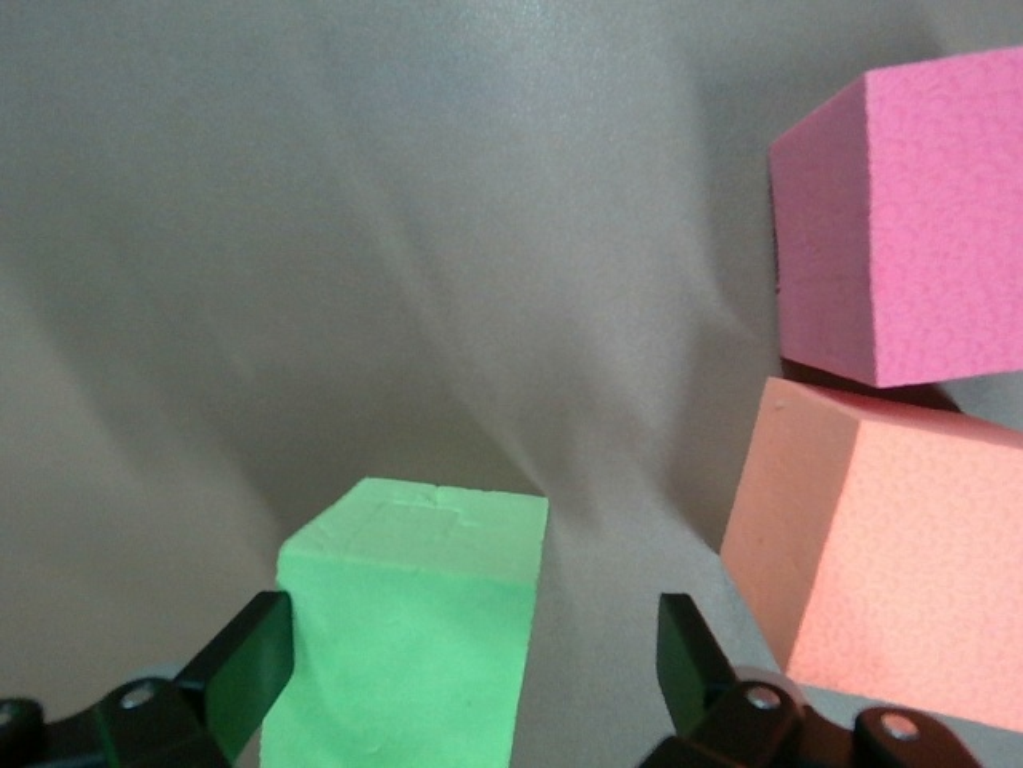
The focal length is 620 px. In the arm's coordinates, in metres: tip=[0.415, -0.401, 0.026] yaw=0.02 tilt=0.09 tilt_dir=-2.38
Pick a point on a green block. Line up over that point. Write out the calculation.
Green block: pixel (409, 642)
Spot straight below the gripper: (477, 625)
Offset right in the picture ~ -0.011 m
Offset up in the picture ~ 0.011 m, ignoring height (the point only appears below the landing spot because of the viewpoint)
Picture right, in the arm's axes = (cos(yaw), sin(yaw)) = (cos(0.02), sin(0.02)) = (1.000, 0.020)
Picture up, in the arm's axes = (-sin(yaw), cos(yaw)) = (-0.020, 1.000)
Move = offset right * picture right + offset up * picture up = -0.011 * (1.000, 0.020) + 0.011 * (-0.020, 1.000) = (-0.011, 0.011) m
New position = tip + move = (0.415, -0.401) + (-0.011, 0.011) = (0.404, -0.390) m
Distance to move = sqrt((-0.011)**2 + 0.011**2) = 0.016 m
Already lined up (within 0.02 m)? 0.016 < 0.02, so yes
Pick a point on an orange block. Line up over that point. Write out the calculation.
Orange block: pixel (871, 546)
Spot straight below the gripper: (477, 625)
Offset right in the picture ~ 0.086 m
Offset up in the picture ~ 0.034 m
Picture right, in the arm's axes = (cos(yaw), sin(yaw)) = (cos(0.02), sin(0.02)) = (1.000, 0.020)
Picture up, in the arm's axes = (-sin(yaw), cos(yaw)) = (-0.020, 1.000)
Move = offset right * picture right + offset up * picture up = 0.086 * (1.000, 0.020) + 0.034 * (-0.020, 1.000) = (0.085, 0.036) m
New position = tip + move = (0.415, -0.401) + (0.085, 0.036) = (0.500, -0.365) m
Distance to move = sqrt(0.085**2 + 0.036**2) = 0.092 m
Already lined up (within 0.02 m)? 0.092 >= 0.02, so no
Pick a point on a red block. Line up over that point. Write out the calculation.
Red block: pixel (911, 224)
Spot straight below the gripper: (477, 625)
Offset right in the picture ~ 0.090 m
Offset up in the picture ~ 0.098 m
Picture right, in the arm's axes = (cos(yaw), sin(yaw)) = (cos(0.02), sin(0.02)) = (1.000, 0.020)
Picture up, in the arm's axes = (-sin(yaw), cos(yaw)) = (-0.020, 1.000)
Move = offset right * picture right + offset up * picture up = 0.090 * (1.000, 0.020) + 0.098 * (-0.020, 1.000) = (0.088, 0.100) m
New position = tip + move = (0.415, -0.401) + (0.088, 0.100) = (0.503, -0.301) m
Distance to move = sqrt(0.088**2 + 0.100**2) = 0.133 m
Already lined up (within 0.02 m)? 0.133 >= 0.02, so no
